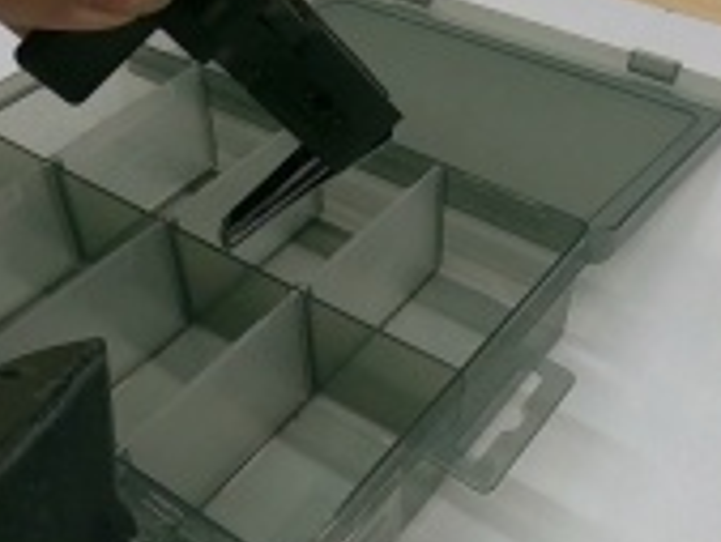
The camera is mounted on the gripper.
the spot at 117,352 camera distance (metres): 0.262
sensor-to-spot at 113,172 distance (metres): 0.303
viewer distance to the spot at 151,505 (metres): 0.193
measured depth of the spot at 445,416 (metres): 0.207
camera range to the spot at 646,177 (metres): 0.312
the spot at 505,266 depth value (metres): 0.279
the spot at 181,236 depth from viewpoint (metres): 0.256
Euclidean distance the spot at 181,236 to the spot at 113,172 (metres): 0.061
